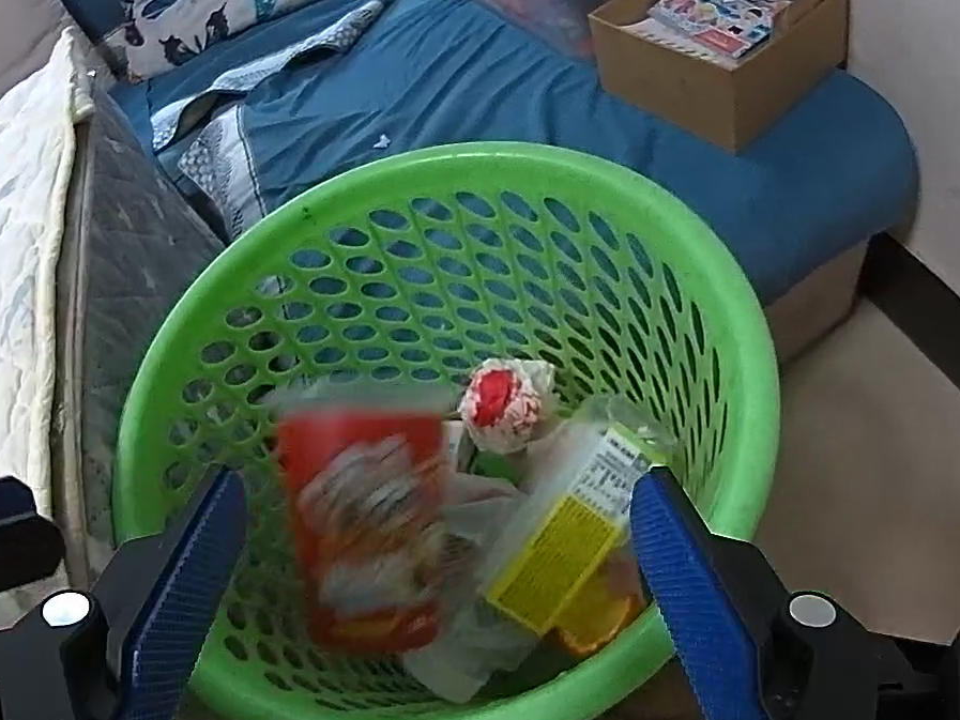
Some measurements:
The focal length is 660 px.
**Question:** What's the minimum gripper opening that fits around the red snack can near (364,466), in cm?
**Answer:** Looks like 6.4 centimeters.

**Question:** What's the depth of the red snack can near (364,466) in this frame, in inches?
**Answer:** I'd say 10.4 inches.

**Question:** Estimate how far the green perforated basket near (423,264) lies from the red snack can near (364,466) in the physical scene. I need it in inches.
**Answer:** roughly 5.3 inches

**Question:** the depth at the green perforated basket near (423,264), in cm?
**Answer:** Estimated at 36.4 centimeters.

